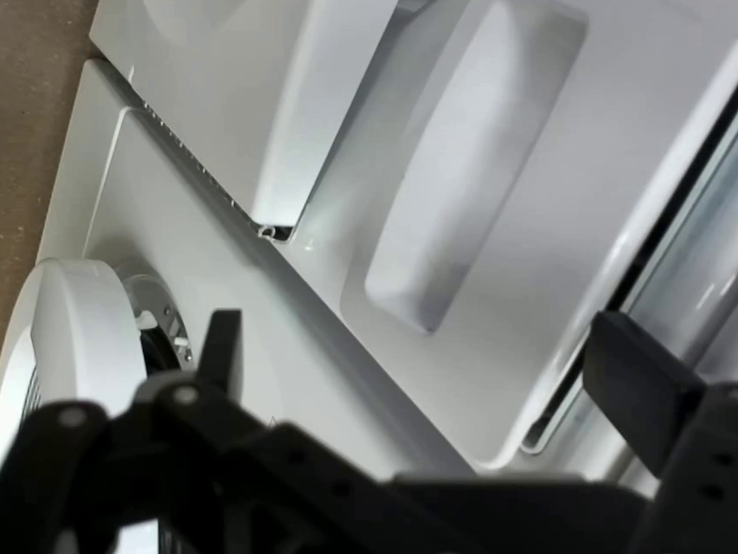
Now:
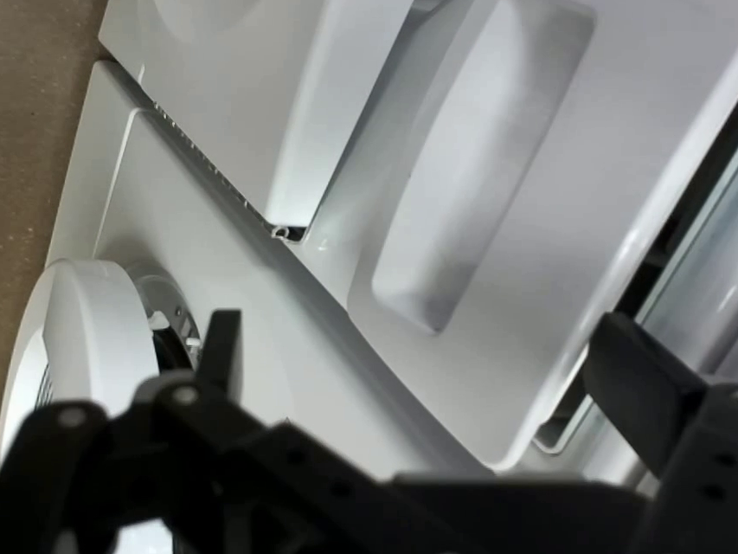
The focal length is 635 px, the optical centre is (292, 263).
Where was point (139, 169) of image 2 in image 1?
[129, 168]
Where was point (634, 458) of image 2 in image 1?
[619, 456]
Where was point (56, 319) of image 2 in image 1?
[44, 319]
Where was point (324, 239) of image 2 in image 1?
[310, 239]
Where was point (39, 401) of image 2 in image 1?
[28, 402]
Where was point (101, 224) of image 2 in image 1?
[91, 223]
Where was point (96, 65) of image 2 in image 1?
[87, 63]
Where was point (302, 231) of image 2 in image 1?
[288, 231]
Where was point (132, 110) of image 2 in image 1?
[122, 109]
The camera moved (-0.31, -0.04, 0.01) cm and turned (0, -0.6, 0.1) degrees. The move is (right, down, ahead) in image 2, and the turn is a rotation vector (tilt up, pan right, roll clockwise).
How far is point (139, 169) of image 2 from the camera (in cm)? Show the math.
Match in image 1: (129, 168)
Lens distortion: small
Corrected for the turn = (129, 168) rotated by (0, 0.6, -0.1) degrees = (136, 169)
Shift in x = 136 - 139 = -3 px, too small to triangulate
Depth ~ 53.2 cm
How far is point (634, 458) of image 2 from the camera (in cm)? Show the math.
Match in image 1: (619, 456)
Lens distortion: small
Corrected for the turn = (619, 456) rotated by (0, 0.6, -0.1) degrees = (628, 456)
Shift in x = 628 - 634 = -6 px, too small to triangulate
Depth ~ 17.1 cm
